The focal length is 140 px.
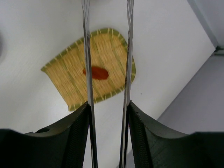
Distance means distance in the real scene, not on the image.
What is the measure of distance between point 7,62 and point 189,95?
22.10 inches

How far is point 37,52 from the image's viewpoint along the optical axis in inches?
12.56

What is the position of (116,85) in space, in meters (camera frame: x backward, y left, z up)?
(-0.374, -0.011, -0.002)

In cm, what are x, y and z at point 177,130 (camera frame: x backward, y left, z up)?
(-45.5, -22.0, -15.1)

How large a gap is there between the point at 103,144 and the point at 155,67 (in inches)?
11.61

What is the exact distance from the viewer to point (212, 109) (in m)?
0.414

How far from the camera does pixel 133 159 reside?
0.495m

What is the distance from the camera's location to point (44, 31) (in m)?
0.313

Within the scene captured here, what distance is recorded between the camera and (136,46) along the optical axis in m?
0.390

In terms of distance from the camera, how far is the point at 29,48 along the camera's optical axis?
1.025 ft

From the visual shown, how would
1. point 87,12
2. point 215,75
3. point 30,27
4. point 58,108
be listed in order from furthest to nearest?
point 215,75
point 58,108
point 87,12
point 30,27

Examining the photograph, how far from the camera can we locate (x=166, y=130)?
0.250ft

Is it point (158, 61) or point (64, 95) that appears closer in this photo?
point (64, 95)

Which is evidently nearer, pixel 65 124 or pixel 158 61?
pixel 65 124

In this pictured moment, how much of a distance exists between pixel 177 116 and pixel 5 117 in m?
0.517

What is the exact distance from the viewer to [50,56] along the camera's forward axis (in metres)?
0.329

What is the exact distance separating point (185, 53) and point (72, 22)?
1.185 feet
